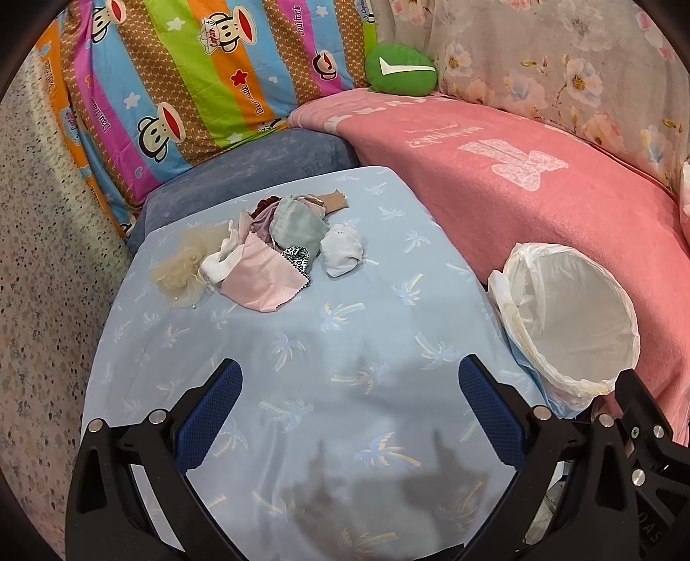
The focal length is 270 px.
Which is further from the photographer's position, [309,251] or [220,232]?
[220,232]

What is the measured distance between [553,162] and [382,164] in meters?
0.468

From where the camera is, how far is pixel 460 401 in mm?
229

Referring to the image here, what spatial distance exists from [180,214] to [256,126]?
567 millimetres

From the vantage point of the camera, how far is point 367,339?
292 millimetres

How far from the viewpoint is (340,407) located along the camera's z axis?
0.797 ft

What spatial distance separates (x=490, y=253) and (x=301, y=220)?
0.373m

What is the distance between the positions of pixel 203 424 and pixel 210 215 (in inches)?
22.96

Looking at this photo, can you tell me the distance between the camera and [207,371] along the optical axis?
0.283 meters

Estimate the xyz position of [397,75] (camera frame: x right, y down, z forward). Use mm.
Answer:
(222, -972, 958)

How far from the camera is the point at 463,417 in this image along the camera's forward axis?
21.7 cm

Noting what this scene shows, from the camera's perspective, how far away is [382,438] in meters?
0.218

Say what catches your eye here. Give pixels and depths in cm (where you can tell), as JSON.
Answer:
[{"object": "light blue palm-tree cover", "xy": [302, 345], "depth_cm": 29.6}, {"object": "grey-green cloth pouch", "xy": [298, 227], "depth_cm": 38.3}, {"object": "folded pale pink cloth", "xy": [263, 281], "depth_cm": 33.5}, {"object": "fluffy cream net puff", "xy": [179, 272]}, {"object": "rolled white sock", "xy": [343, 250], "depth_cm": 34.2}, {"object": "small black-and-white spotted scrap", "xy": [298, 258], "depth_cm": 36.2}]

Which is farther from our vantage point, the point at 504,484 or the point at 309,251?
the point at 309,251

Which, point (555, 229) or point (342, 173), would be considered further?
point (342, 173)

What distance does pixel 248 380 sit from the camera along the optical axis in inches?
10.72

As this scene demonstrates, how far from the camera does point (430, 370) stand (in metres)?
0.257

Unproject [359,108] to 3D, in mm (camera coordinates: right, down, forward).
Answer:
(34, -657, 848)
